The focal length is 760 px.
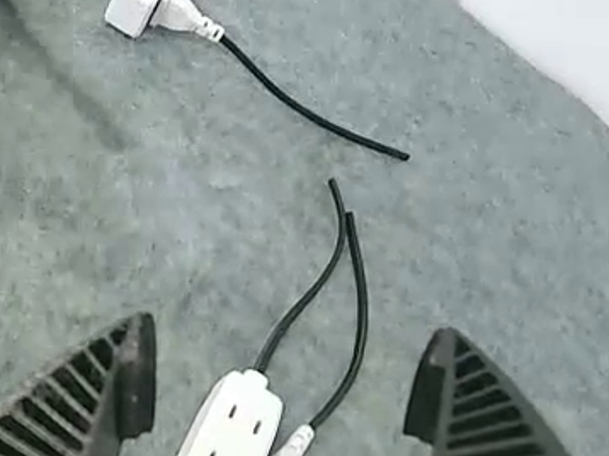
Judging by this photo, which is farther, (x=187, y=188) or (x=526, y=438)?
(x=187, y=188)

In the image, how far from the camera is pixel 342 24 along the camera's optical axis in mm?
478

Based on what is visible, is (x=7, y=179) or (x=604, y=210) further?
(x=604, y=210)

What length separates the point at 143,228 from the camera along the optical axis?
1.140ft

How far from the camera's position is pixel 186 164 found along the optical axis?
375 millimetres

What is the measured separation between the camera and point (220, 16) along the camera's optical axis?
17.08 inches

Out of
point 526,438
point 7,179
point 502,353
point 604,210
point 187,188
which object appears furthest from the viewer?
point 604,210

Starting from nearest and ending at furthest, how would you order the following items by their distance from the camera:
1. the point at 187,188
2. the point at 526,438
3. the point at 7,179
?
the point at 526,438
the point at 7,179
the point at 187,188

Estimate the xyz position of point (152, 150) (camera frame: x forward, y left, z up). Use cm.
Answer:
(37.0, 7.5, 3.8)

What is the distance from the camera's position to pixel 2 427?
95 mm

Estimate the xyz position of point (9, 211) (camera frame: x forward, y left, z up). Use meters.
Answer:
(0.321, 0.127, 0.007)

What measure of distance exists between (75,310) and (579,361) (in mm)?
275

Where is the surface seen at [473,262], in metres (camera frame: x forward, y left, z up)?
(0.434, -0.092, -0.019)

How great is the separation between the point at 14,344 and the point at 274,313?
0.12 metres

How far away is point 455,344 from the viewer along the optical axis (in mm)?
124

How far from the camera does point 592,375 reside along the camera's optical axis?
436 mm

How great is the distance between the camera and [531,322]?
433mm

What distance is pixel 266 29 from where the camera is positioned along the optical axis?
17.52 inches

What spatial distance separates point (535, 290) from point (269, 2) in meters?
0.23

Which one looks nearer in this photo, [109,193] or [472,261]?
[109,193]

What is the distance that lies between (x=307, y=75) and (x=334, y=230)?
100 millimetres

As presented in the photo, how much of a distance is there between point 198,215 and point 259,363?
76 mm

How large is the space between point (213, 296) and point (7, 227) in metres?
0.10
